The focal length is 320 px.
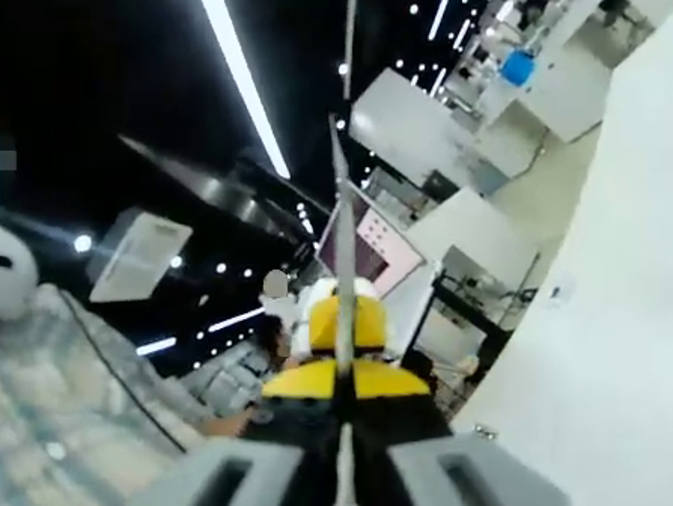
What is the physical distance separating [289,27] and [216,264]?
3428 millimetres

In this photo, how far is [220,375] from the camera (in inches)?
198.36

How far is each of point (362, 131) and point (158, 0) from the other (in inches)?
149.46

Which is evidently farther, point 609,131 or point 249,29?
point 249,29

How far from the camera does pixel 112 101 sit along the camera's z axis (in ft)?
5.26

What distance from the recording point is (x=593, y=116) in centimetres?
176.4

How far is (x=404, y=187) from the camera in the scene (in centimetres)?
507.0

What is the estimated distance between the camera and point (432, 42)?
4631 mm

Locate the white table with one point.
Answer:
(646, 360)

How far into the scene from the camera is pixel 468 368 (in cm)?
147.9

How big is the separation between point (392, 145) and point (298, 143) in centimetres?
139.2

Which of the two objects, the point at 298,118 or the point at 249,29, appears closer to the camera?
the point at 249,29

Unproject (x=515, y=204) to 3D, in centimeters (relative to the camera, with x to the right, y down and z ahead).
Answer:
(188.7, -48.0, 291.6)

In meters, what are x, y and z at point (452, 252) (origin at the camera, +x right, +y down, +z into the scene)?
(0.738, 0.004, 1.924)

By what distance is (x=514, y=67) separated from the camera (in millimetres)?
2140

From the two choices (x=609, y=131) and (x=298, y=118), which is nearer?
(x=609, y=131)

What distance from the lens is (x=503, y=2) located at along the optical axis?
347.1cm

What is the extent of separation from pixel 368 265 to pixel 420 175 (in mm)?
4222
